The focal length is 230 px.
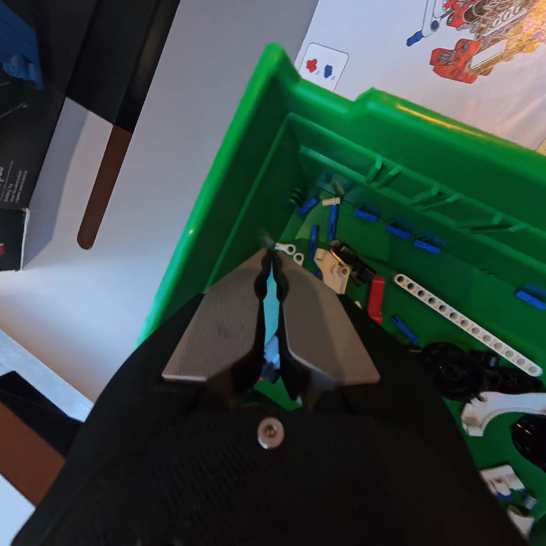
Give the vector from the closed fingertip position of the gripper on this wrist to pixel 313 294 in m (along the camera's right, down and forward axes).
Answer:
(0.017, 0.024, -0.057)

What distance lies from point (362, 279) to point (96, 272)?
24.6 cm

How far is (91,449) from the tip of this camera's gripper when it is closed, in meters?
0.122

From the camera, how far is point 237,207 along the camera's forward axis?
0.097 meters

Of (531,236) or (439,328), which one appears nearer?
(531,236)

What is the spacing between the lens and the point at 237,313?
0.282ft

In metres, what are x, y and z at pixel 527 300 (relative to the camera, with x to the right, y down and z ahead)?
(0.159, 0.017, 0.143)

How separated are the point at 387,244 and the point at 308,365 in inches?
4.95

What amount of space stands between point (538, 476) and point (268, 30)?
36.3 cm

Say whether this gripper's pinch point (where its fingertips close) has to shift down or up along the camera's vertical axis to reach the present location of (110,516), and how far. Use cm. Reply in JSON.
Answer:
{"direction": "down", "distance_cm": 5.7}

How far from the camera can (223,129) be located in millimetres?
177

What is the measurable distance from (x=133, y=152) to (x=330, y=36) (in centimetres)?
17.1

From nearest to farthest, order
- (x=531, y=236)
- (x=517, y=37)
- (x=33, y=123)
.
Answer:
(x=531, y=236), (x=517, y=37), (x=33, y=123)

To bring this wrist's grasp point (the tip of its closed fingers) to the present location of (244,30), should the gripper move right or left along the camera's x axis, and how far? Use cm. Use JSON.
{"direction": "left", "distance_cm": 2.0}

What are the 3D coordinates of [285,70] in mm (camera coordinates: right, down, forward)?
(4, -62, 70)

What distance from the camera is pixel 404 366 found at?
0.068 m

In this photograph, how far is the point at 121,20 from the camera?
18.3 centimetres

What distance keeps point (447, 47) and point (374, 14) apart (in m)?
0.046

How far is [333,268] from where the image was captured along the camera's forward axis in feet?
0.542

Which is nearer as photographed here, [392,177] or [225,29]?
[392,177]

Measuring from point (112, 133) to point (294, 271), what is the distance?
21.3 centimetres

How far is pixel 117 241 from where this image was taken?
21.5cm

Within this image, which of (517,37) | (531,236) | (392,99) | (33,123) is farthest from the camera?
(33,123)

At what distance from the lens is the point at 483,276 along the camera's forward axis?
0.491ft

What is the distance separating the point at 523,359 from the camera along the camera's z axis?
0.146 meters

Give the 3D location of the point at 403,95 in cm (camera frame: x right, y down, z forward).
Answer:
(7.8, -10.6, 13.6)

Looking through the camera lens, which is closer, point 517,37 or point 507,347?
point 517,37
